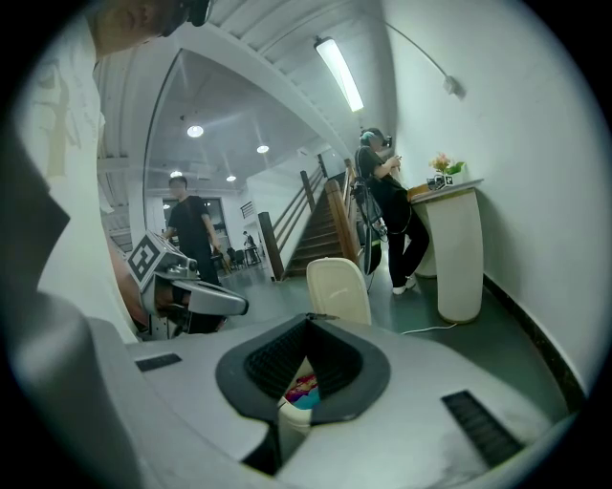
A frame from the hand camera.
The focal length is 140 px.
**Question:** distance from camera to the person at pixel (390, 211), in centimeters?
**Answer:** 98.3 cm

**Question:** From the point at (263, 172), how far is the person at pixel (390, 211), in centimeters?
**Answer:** 291.9 cm

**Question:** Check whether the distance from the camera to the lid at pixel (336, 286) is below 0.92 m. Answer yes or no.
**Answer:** yes

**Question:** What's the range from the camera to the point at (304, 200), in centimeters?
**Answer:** 423.1 cm

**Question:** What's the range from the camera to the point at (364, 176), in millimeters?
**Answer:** 1075 mm

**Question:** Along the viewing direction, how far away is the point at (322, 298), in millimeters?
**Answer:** 426 mm

